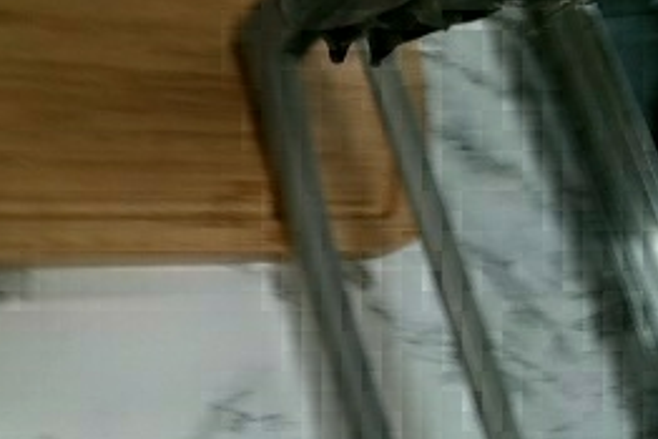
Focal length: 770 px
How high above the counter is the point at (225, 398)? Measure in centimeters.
0.0
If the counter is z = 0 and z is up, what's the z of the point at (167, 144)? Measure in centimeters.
1.7
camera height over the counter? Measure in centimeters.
30.2
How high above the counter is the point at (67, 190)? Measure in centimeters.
1.7
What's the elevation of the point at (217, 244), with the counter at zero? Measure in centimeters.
1.7
